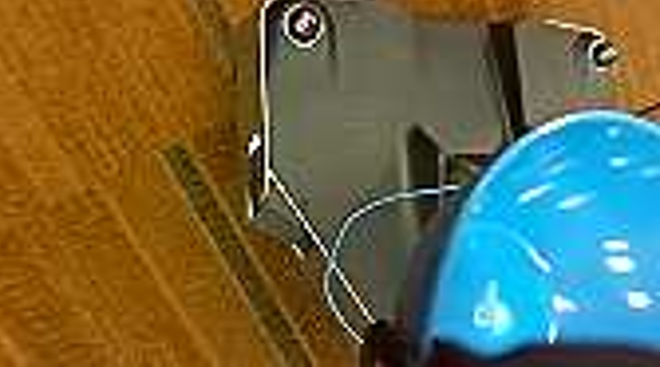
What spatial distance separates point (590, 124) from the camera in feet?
0.422

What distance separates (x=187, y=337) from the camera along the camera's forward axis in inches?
27.40

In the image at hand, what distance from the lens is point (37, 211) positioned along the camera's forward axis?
61.8 centimetres

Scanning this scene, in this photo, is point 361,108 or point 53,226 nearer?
point 361,108

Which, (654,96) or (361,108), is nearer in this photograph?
(361,108)

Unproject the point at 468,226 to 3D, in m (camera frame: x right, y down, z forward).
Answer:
(0.060, 0.019, 0.157)

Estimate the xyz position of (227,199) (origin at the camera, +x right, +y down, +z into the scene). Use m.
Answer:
(-0.203, 0.031, 0.708)

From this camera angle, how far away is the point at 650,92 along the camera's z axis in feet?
3.358

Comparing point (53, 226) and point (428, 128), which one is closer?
point (428, 128)

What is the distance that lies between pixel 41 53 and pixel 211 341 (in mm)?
609

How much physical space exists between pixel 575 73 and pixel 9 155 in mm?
988

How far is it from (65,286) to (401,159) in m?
0.623

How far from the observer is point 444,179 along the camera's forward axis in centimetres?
46.1

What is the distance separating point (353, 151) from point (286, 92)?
11.5 centimetres

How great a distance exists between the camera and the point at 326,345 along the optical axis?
0.781 m

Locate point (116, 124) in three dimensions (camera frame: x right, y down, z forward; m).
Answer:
(-0.388, -0.108, 0.649)

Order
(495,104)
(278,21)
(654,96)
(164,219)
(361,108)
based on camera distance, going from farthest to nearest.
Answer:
(654,96), (164,219), (495,104), (361,108), (278,21)

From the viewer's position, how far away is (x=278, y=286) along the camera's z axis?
2.444 feet

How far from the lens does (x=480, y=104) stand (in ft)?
1.898

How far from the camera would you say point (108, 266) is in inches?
25.68

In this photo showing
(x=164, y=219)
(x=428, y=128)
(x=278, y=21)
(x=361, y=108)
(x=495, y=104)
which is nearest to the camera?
(x=278, y=21)

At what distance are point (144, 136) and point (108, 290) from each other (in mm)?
290

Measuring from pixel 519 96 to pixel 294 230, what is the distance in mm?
431
